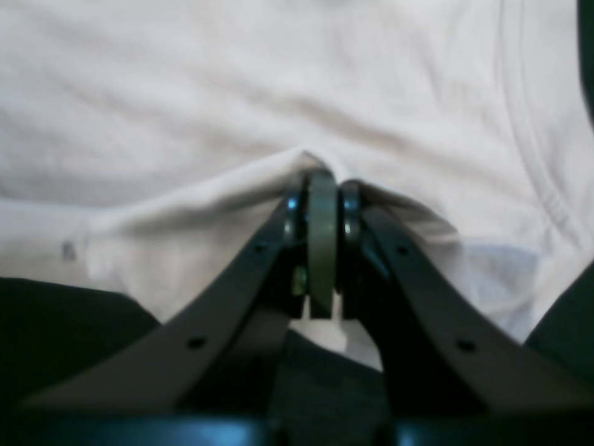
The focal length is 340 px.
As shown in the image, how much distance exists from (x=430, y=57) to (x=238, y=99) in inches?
4.30

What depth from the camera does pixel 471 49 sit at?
0.152 m

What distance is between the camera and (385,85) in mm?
169

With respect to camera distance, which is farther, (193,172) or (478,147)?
(193,172)

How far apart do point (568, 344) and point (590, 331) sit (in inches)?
0.43

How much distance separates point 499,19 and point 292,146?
117 mm

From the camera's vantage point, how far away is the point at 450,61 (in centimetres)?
15.6

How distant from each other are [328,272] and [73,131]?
244 mm

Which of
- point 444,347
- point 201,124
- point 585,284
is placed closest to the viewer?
point 444,347

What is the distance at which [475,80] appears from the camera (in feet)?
0.500

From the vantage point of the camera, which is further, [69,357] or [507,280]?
[69,357]

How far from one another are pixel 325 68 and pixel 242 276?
0.143 m

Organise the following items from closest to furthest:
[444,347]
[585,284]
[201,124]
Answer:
[444,347], [585,284], [201,124]

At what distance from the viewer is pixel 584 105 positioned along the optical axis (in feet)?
0.449

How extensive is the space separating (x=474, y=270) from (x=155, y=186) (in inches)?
7.89

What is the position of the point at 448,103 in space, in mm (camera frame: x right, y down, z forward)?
(74, -58, 158)

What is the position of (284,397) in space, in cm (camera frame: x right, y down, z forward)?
(-0.7, 10.8, 21.2)

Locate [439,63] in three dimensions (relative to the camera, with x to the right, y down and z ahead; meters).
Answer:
(0.069, -0.077, 0.158)

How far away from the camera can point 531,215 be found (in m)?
0.147

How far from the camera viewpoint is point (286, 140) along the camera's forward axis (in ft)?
0.641

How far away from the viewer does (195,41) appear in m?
0.210

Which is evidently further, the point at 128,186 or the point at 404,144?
the point at 128,186

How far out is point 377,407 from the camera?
0.188 meters
